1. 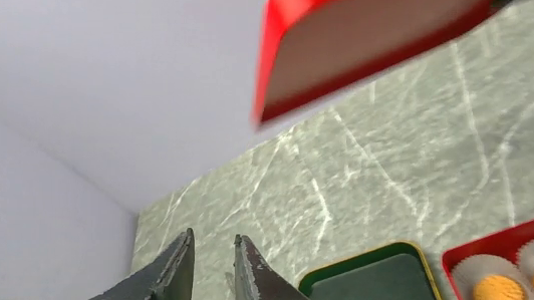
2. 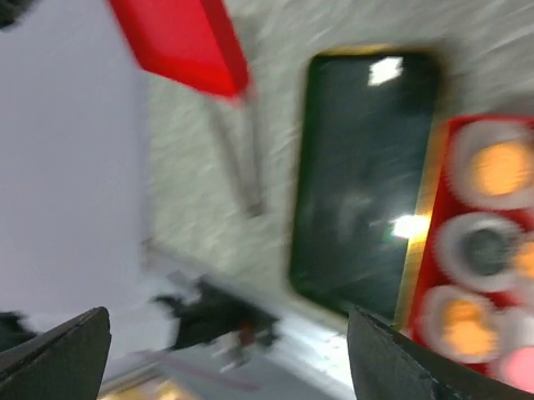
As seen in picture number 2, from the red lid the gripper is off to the right.
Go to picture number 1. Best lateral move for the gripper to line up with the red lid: right.
